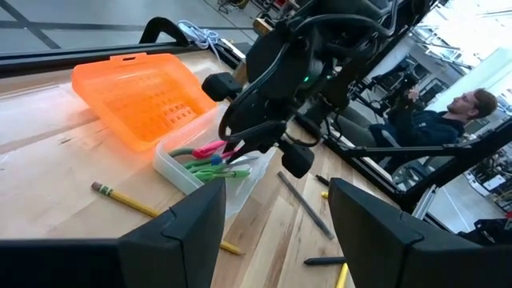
Measured at the fingertips, my distance to the yellow pencil near x=98, y=187 is 23.9 cm.
